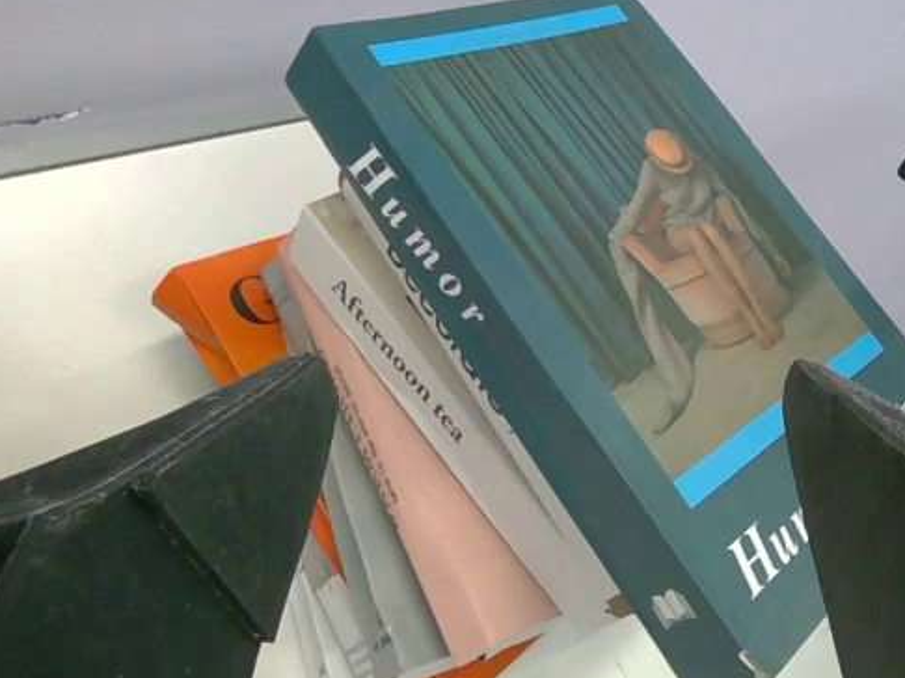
Which thirds line would the large teal book at <632, 276> have to cross the centre of the frame to reach: right or left?
=> Left
If the orange book at <211, 295> were pushed directly away from the centre of the photo, which way would it move in the image, left or right?
=> Left
Would an arrow drawn from the gripper pointing away from the orange book at <211, 295> aim to the left or right?
=> Right
Scanning the image left to right, which of the white book at <336, 257> or the pink book at <490, 602> would the arm reach last?
=> The pink book
If this photo were mirrored by mistake, on which side of the pink book at <490, 602> would the large teal book at <632, 276> appear, left or right?
=> Left
